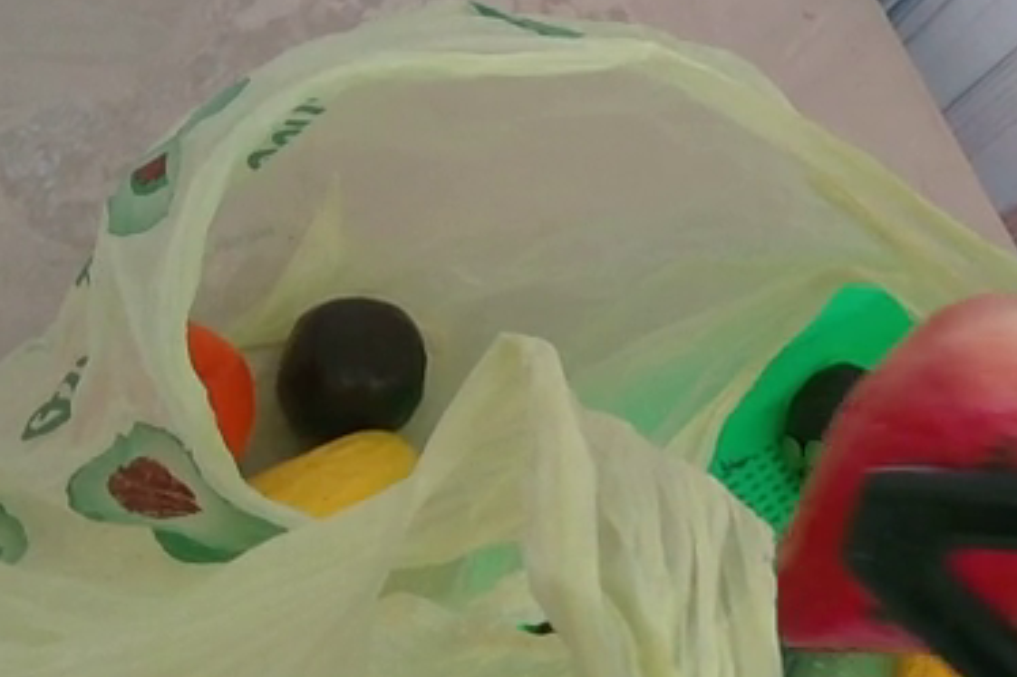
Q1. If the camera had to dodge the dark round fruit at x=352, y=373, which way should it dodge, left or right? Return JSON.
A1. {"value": "right"}

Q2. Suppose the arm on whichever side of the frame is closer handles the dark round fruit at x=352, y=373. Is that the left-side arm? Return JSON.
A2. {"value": "yes"}

